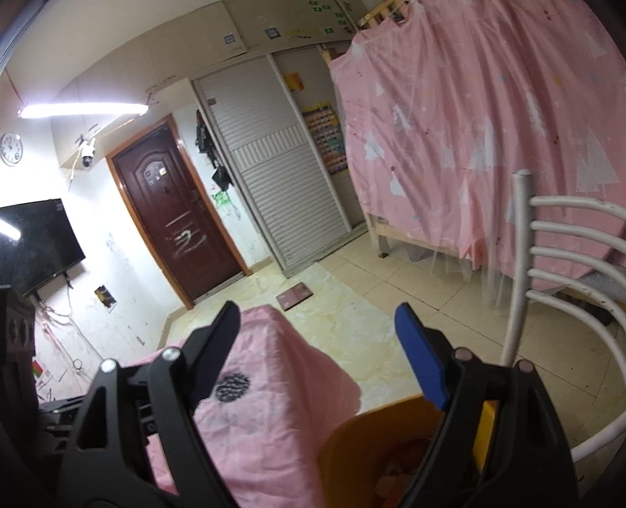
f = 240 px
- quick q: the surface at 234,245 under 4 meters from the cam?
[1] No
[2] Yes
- 2
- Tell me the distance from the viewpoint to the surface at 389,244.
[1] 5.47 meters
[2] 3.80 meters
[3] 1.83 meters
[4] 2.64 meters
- 3
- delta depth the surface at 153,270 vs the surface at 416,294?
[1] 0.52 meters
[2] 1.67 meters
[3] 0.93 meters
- 3
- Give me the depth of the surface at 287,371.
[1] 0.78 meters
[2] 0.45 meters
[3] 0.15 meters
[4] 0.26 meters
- 4
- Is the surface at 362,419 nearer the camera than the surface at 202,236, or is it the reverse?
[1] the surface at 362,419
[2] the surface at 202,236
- 1
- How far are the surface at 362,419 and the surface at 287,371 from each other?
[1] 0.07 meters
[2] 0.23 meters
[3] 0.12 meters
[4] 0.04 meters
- 3
